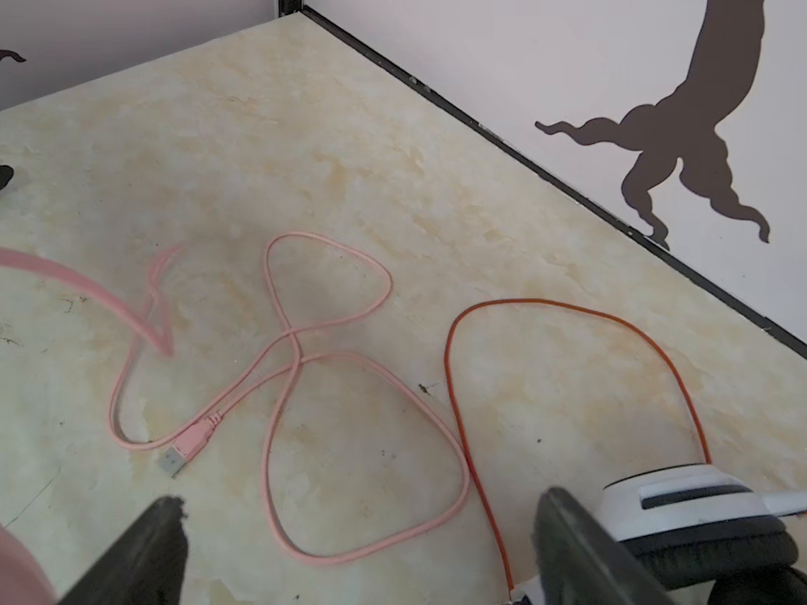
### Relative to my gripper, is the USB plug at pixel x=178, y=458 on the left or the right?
left

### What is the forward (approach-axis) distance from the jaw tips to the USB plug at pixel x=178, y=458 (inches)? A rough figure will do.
about 7 inches

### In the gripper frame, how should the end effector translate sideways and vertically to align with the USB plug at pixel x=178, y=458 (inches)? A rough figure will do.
left by 5 inches, then down by 8 inches

